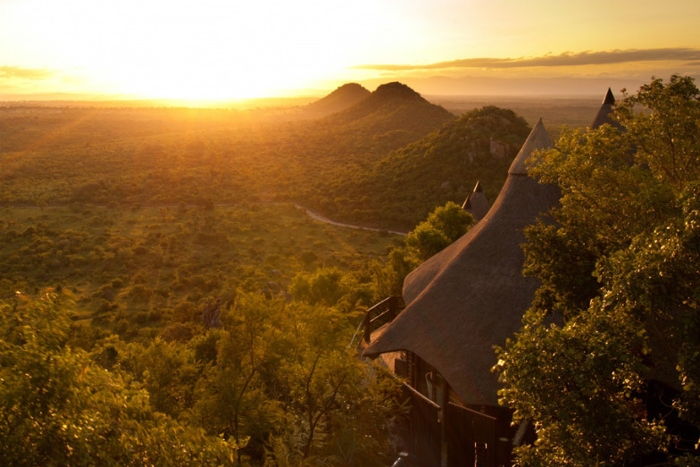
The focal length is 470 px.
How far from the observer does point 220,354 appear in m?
9.85

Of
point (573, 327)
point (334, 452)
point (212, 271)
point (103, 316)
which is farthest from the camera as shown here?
point (212, 271)

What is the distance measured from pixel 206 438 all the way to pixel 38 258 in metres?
38.9

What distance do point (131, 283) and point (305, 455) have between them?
29.7m

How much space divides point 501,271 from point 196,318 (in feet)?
68.8

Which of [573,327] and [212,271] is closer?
[573,327]

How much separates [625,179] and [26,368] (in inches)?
302

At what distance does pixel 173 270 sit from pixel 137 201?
26.1 meters

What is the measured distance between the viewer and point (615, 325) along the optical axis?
5.48 meters

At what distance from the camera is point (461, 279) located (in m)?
13.0

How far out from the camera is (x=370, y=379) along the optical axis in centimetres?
1138

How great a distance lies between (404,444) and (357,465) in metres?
2.69

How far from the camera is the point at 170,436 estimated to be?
5.31 meters

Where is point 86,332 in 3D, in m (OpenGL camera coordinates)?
(-9.93, -3.73, -17.83)

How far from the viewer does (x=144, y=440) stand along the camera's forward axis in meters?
4.88

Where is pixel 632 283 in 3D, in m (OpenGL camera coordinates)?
(3.07, -0.54, -5.14)

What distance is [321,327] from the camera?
377 inches

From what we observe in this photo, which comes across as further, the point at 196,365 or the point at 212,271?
the point at 212,271

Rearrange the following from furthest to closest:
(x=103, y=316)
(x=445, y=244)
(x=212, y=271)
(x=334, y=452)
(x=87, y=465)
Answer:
1. (x=212, y=271)
2. (x=103, y=316)
3. (x=445, y=244)
4. (x=334, y=452)
5. (x=87, y=465)

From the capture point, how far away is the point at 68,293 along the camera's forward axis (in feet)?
17.3

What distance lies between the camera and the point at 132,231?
4681 centimetres

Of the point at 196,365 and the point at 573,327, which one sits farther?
the point at 196,365

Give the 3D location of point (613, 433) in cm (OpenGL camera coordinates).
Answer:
(297, -225, -532)
